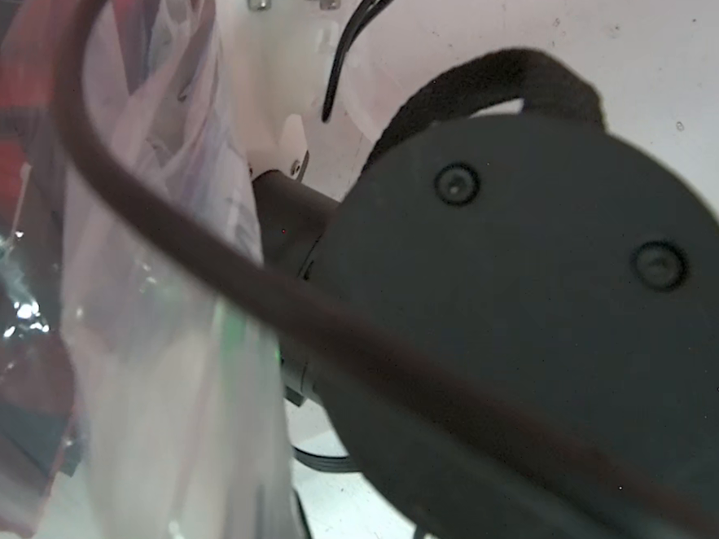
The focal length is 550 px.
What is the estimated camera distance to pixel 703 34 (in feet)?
1.334

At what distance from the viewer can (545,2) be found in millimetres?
381

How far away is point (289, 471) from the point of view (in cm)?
9.6

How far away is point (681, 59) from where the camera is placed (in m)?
0.401

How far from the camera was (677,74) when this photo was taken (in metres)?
0.398
